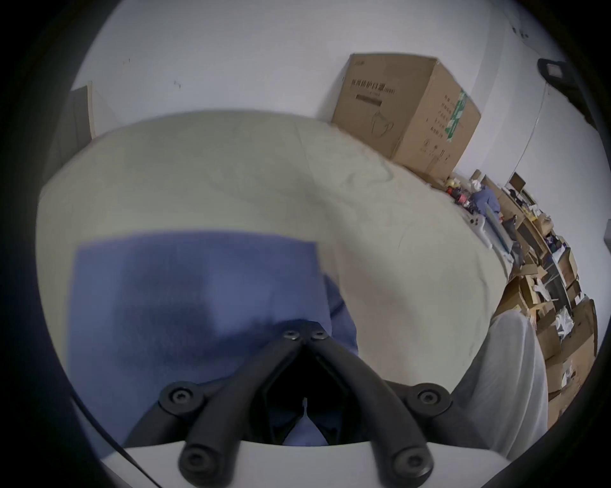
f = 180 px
From where the picture was taken, the spot at pixel <295, 153> is about 394 mm away.
Of the spot at pixel <220, 230> and the spot at pixel <291, 168>, the one sitting further away is the spot at pixel <291, 168>.
How much farther the spot at pixel <404, 100> is than the spot at pixel <375, 369> from the camera: 361 mm.
Of the spot at pixel <213, 270> and the spot at pixel <448, 162>, the camera is closer to the spot at pixel <213, 270>.
Measured point to point, the spot at pixel <448, 162> and the spot at pixel <213, 270> are 1122 mm apart.
